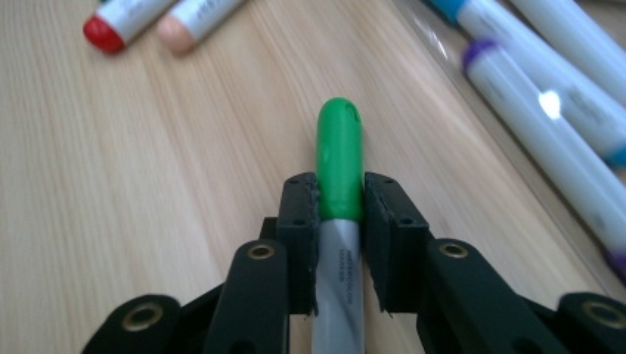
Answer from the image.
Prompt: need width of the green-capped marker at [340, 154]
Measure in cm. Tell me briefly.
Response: About 1.3 centimeters across.

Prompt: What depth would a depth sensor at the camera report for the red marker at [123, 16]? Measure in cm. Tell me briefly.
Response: Approximately 13.5 centimeters.

